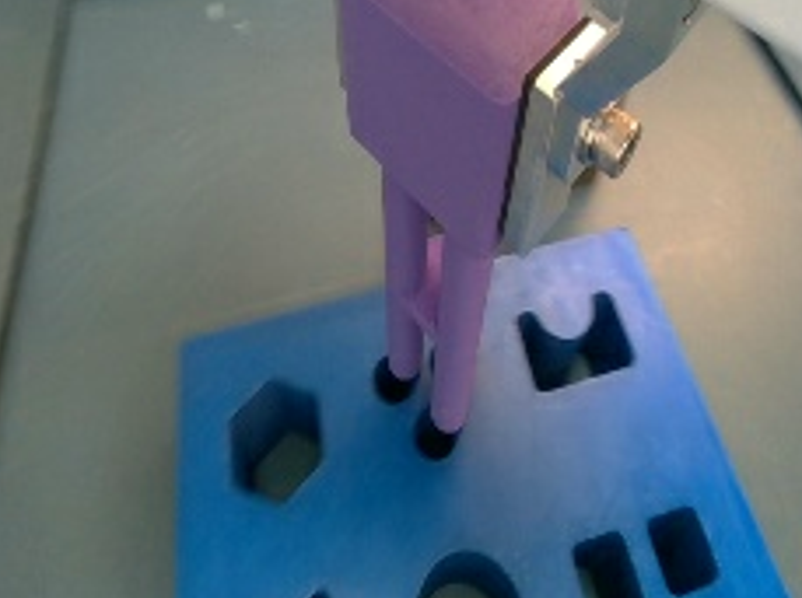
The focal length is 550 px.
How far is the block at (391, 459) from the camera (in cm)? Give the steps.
Actual size ≈ 23.3 cm
Edges: (180, 459), (726, 459)
Size in pixels = 726 - 180 = 546 px
Depth = focal length × actual size / size in pixels = 550 × 23.3 / 546 = 23.5 cm
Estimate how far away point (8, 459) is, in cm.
28.2
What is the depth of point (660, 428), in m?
0.239
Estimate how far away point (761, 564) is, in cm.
21.5
